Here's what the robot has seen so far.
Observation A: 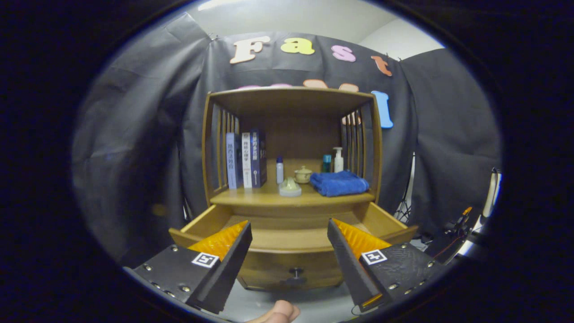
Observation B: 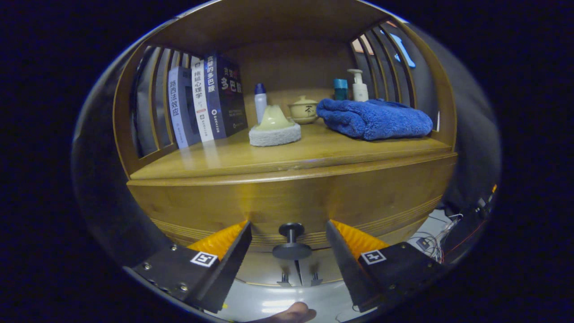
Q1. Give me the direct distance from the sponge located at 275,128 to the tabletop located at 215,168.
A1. 9.4 cm.

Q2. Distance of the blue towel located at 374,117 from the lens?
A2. 14.9 cm.

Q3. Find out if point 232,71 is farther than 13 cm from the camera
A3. Yes.

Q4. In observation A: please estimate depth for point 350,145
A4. 65.1 cm.

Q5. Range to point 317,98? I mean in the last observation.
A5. 41.2 cm.

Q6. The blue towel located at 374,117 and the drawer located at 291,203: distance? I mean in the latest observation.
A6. 15.0 cm.

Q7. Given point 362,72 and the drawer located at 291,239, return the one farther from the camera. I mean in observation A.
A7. Point 362,72.

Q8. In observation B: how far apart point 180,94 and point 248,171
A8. 30.0 cm.

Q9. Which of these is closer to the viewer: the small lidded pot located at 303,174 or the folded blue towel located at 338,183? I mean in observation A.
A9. The folded blue towel.

